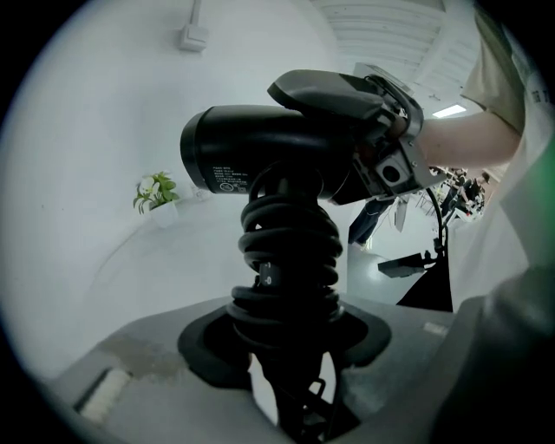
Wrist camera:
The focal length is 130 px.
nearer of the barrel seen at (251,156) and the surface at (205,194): The barrel seen at (251,156).
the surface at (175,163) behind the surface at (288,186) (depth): 25.0 centimetres.
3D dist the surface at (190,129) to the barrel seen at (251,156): 7.2 centimetres.
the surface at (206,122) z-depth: 9.5 centimetres.
